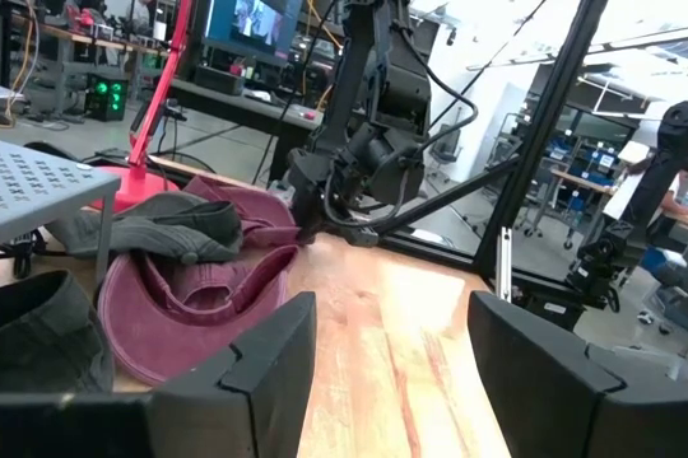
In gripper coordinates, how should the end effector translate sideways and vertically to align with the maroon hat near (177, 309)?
Go 6.1 inches to the left and 4.7 inches down.
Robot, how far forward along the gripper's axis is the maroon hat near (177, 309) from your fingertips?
Roughly 7.9 inches ahead of the tips.
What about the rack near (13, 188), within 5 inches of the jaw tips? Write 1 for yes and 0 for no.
0
